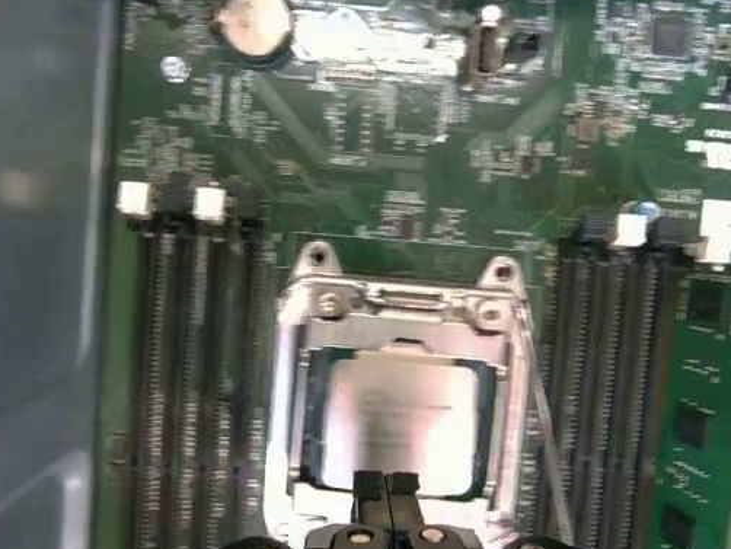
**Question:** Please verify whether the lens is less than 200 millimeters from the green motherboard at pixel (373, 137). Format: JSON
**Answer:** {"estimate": true}

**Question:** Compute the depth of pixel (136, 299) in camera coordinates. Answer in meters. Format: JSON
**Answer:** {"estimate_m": 0.171}

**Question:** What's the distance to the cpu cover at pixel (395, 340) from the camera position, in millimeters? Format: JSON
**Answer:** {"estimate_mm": 168}

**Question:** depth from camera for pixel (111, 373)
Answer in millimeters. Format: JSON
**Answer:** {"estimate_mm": 172}

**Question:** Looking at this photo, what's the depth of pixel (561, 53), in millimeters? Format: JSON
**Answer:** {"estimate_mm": 172}

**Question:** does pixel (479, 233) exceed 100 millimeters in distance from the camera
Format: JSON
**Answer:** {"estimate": true}

